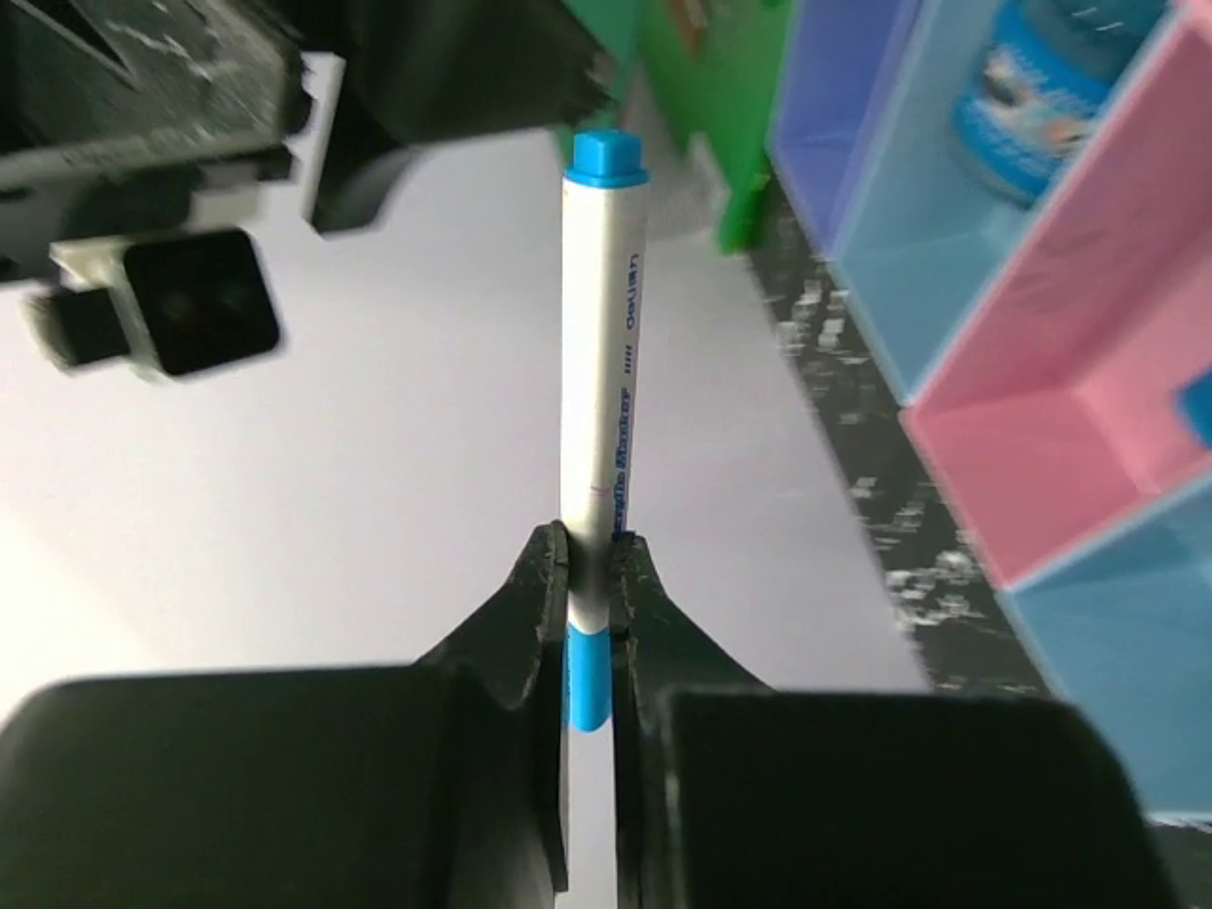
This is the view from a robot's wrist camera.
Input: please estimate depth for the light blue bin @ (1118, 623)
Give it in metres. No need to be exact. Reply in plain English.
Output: Measured from the camera, the light blue bin @ (1118, 623) is 0.24 m away.
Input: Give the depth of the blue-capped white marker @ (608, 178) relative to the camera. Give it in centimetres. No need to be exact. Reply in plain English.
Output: From where the picture was taken, the blue-capped white marker @ (608, 178) is about 11 cm away.
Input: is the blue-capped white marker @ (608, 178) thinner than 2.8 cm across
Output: Yes.
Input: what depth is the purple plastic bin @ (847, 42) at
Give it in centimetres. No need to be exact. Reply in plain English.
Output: From the viewpoint of this photo, the purple plastic bin @ (847, 42) is 30 cm away.
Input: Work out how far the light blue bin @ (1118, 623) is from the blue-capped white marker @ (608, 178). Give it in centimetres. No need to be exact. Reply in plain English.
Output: Going straight from the light blue bin @ (1118, 623) to the blue-capped white marker @ (608, 178) covers 24 cm.
